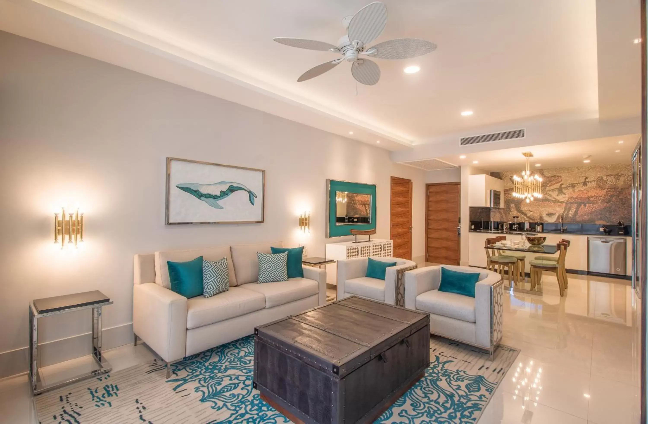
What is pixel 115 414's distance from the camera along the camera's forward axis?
2203 mm

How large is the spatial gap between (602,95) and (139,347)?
18.9ft

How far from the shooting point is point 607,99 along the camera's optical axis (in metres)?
3.77

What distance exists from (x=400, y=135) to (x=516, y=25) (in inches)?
148

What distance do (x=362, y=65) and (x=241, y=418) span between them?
2.92m

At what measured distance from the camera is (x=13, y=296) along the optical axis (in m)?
2.68

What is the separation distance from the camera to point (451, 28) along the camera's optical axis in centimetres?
273

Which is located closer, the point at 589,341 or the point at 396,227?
the point at 589,341

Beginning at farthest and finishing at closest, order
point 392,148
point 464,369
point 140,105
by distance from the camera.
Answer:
point 392,148, point 140,105, point 464,369

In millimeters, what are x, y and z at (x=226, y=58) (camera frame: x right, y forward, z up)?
(-1054, 3416, 1654)

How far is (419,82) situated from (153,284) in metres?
3.73

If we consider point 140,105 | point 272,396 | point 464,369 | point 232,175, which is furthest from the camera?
point 232,175

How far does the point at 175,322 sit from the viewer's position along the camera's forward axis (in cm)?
271

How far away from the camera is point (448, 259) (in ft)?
27.0

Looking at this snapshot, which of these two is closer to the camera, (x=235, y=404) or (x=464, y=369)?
(x=235, y=404)

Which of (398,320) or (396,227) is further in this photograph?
(396,227)

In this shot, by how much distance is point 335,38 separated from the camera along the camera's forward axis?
117 inches

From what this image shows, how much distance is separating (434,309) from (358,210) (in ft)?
10.1

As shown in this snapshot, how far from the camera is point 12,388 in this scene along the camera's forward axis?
2.50 m

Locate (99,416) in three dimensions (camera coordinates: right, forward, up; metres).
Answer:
(-1.55, 2.19, -1.40)

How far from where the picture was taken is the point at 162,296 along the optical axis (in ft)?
9.17

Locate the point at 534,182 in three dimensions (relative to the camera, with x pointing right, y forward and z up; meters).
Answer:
(4.60, 6.95, 0.65)

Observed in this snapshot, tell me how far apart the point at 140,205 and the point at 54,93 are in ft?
4.00
